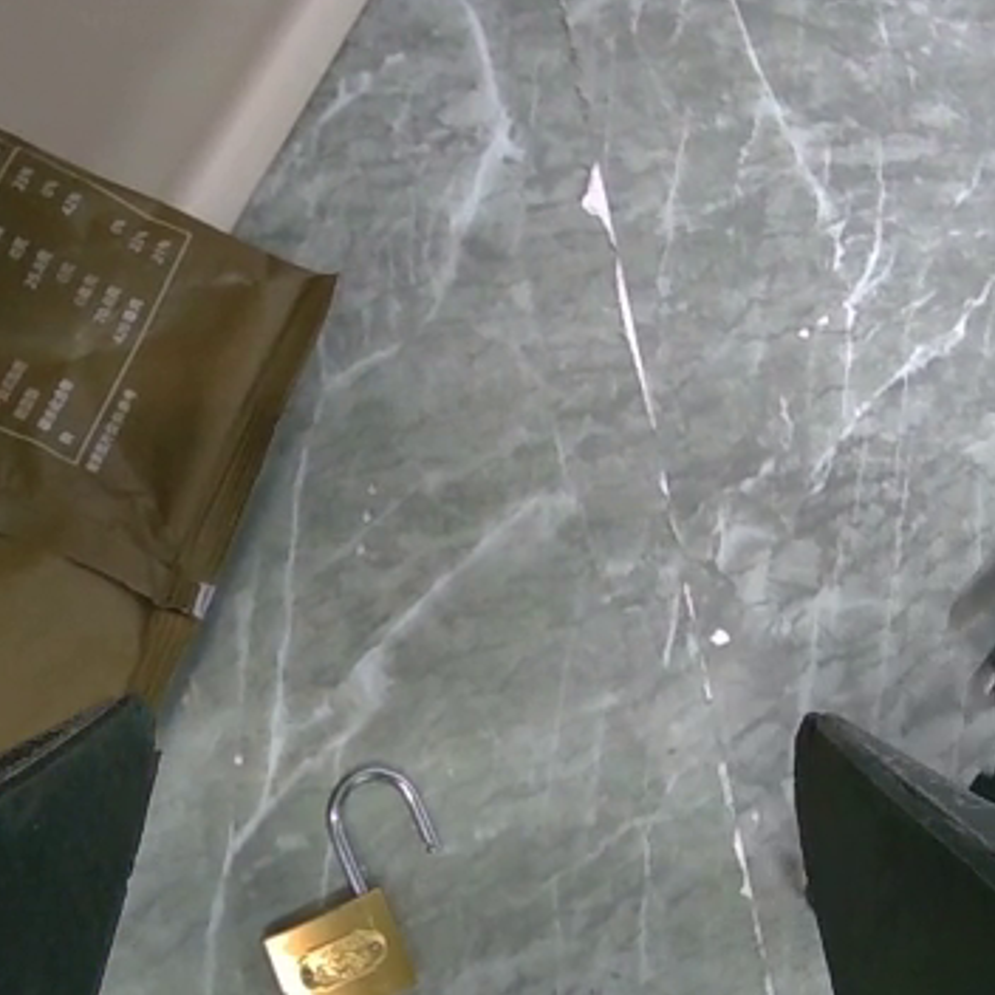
> How far must I translate sideways so my jaws align with the brass padlock?
4.6 cm left.
> How far past the fingertips, in the pointing direction, is the brass padlock?
Roughly 4.1 cm.
